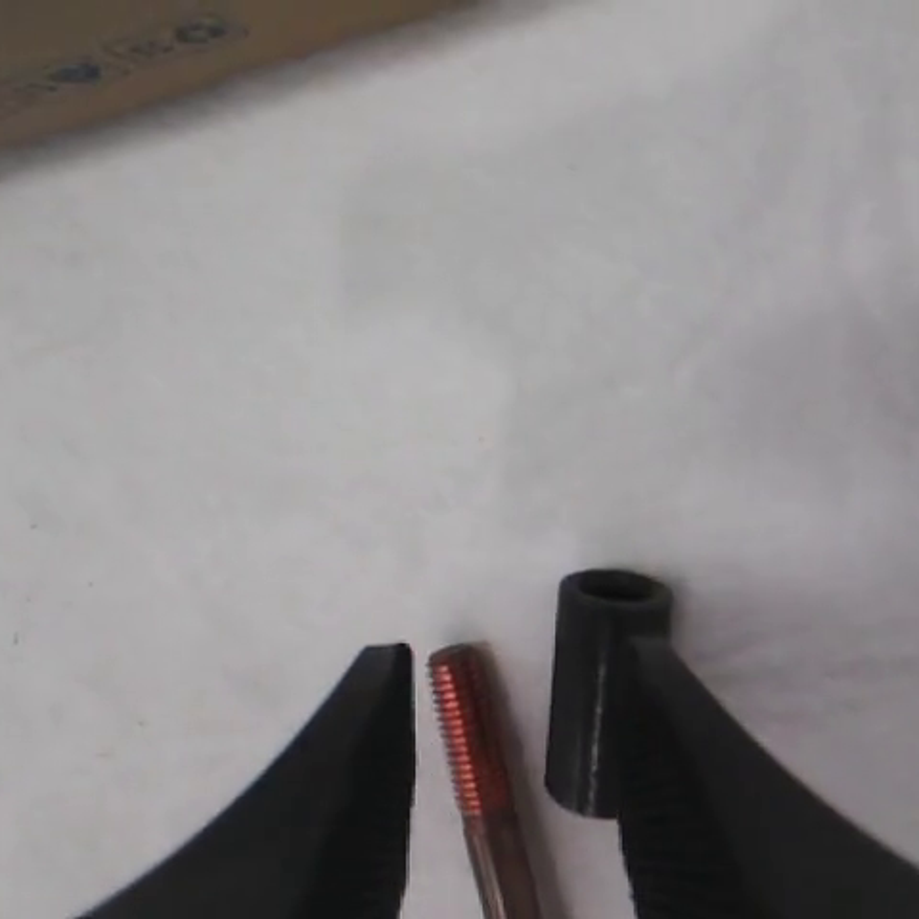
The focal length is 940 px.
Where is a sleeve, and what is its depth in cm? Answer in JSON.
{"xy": [598, 697], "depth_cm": 14.2}
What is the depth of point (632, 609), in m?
0.141
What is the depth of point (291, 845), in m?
0.070
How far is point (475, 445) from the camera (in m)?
0.160
